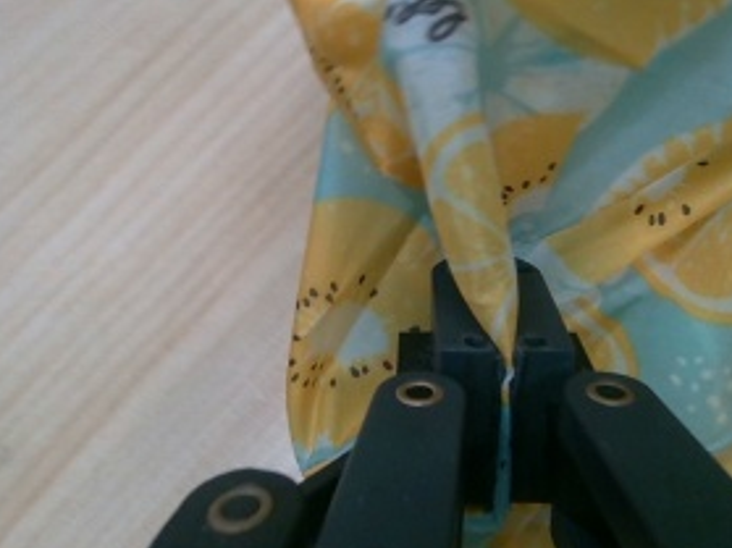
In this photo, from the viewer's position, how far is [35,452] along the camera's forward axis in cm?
14.0

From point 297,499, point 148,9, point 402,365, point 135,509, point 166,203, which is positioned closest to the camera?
point 297,499

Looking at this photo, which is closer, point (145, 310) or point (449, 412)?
point (449, 412)

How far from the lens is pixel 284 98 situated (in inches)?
6.18

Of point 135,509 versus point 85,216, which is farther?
point 85,216

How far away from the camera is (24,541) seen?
0.133m

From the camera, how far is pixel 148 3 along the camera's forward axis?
0.186 m

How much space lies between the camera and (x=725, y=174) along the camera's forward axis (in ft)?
0.335

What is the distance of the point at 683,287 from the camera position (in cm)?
9.9

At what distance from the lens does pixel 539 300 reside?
8.7cm

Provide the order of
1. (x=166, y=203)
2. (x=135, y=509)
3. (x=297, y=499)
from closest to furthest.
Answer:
(x=297, y=499) → (x=135, y=509) → (x=166, y=203)

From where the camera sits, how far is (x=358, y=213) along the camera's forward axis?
10.4 centimetres

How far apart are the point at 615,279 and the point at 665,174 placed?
0.077ft

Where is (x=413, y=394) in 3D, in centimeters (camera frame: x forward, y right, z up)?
(7.4, 0.6, -1.6)

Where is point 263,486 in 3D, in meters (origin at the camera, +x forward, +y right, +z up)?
(0.062, -0.011, -0.023)

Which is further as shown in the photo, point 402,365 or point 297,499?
point 402,365

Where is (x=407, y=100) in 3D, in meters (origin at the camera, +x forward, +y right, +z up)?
(0.086, 0.007, 0.026)

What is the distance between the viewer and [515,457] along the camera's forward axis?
7.8 centimetres

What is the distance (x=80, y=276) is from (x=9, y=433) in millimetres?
41

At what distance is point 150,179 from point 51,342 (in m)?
0.048

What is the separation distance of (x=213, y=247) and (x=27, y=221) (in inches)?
2.36

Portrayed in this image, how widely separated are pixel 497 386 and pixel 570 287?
0.037 metres

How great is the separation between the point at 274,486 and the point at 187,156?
4.65 inches
